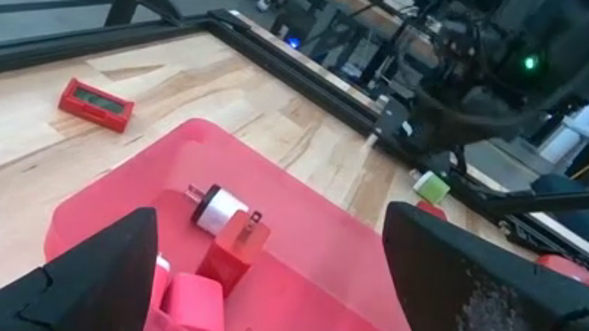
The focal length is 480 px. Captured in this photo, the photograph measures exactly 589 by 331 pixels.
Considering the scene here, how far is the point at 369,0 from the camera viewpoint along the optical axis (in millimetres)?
1967

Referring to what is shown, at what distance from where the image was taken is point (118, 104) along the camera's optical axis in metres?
0.43

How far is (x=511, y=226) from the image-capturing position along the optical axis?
0.71 metres

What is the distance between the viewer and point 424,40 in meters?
1.78

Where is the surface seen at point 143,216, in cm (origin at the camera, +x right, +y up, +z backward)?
(-3.1, -1.0, -9.5)

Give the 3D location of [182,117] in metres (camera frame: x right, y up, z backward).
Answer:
(-0.121, 0.051, -0.501)

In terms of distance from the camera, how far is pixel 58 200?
32.0 centimetres

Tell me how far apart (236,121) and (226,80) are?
10.4 centimetres

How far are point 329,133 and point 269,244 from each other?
304 millimetres

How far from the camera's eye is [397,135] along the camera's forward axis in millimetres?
725

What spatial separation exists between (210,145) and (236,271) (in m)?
0.12

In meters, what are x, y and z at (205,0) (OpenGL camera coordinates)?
(-0.701, 1.302, -3.669)

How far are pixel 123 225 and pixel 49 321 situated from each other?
36 millimetres

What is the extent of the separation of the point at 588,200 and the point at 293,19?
98.75 inches

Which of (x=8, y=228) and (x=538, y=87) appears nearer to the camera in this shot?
(x=8, y=228)

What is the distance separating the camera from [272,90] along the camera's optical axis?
69.0 centimetres

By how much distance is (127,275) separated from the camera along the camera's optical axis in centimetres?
8.0

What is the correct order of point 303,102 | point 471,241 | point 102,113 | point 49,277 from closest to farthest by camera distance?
point 49,277, point 471,241, point 102,113, point 303,102

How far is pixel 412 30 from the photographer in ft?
5.99

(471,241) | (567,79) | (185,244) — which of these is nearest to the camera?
(471,241)

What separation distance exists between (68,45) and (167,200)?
0.719 ft

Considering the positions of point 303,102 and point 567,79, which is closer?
point 567,79

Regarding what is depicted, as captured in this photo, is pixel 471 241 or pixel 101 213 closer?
pixel 471 241
